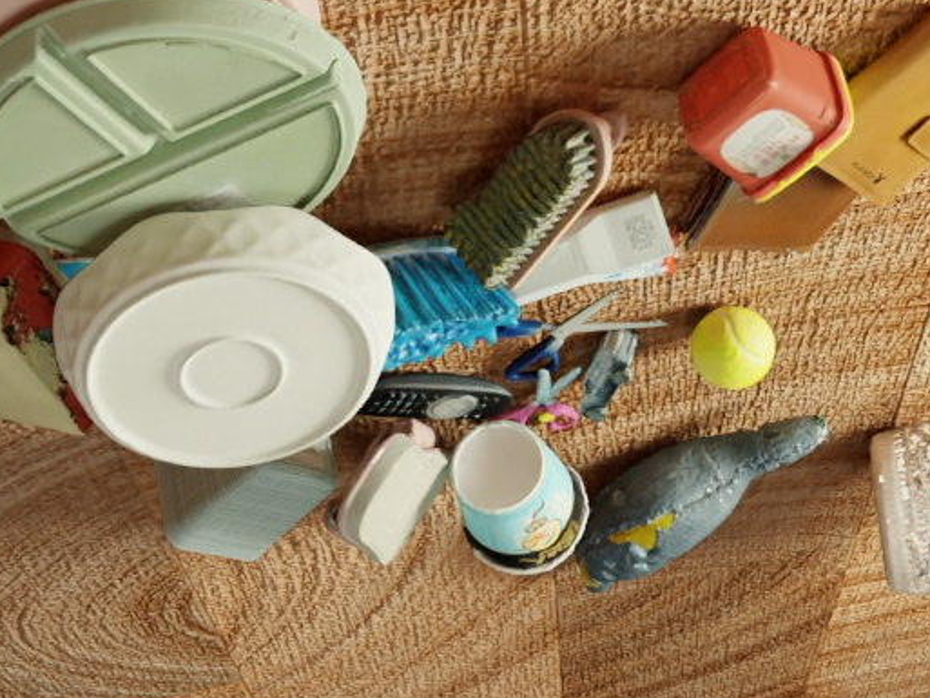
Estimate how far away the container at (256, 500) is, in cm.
126.1
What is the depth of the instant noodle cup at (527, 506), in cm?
135.7
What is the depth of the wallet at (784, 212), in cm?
117.4
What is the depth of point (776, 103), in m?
1.004
